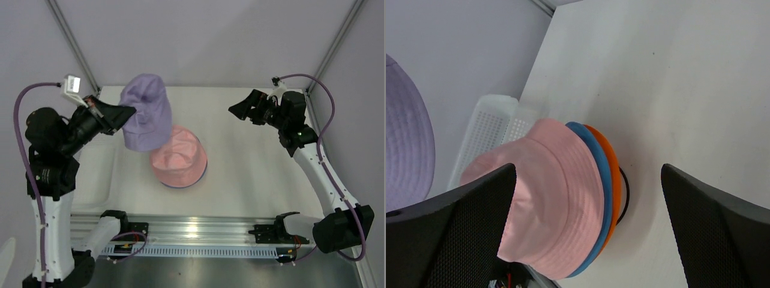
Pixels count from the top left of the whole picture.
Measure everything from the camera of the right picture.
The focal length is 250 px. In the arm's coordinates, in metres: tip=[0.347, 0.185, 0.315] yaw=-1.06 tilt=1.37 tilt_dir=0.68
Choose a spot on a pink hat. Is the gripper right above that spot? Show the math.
Pink hat: pixel (547, 194)
Where the gripper would land: (723, 213)
Offset right in the picture ≈ -0.154 m
Offset up in the picture ≈ 0.018 m
Picture right, in the arm's axes = (cos(yaw), sin(yaw)) = (cos(-1.06), sin(-1.06)) = (0.489, -0.872)
Picture up, in the arm's axes = (-sin(yaw), cos(yaw)) = (0.872, 0.489)
Move = offset right · picture right + offset up · picture up = -0.154 · (0.489, -0.872) + 0.018 · (0.872, 0.489) = (-0.060, 0.143) m
Goal = tip + move = (0.347, 0.185) + (-0.060, 0.143) = (0.287, 0.328) m
Distance to move = √((-0.060)² + 0.143²) = 0.155 m
Lined up (within 0.02 m)? 0.155 ≥ 0.02, so no
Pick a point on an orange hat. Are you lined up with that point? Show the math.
Orange hat: pixel (613, 175)
Where the gripper would land: (723, 213)
Offset right in the picture ≈ -0.116 m
Offset up in the picture ≈ 0.055 m
Picture right, in the arm's axes = (cos(yaw), sin(yaw)) = (cos(-1.06), sin(-1.06)) = (0.489, -0.872)
Picture up, in the arm's axes = (-sin(yaw), cos(yaw)) = (0.872, 0.489)
Move = offset right · picture right + offset up · picture up = -0.116 · (0.489, -0.872) + 0.055 · (0.872, 0.489) = (-0.009, 0.128) m
Goal = tip + move = (0.347, 0.185) + (-0.009, 0.128) = (0.338, 0.313) m
Distance to move = √((-0.009)² + 0.128²) = 0.128 m
Lined up (within 0.02 m)? 0.128 ≥ 0.02, so no
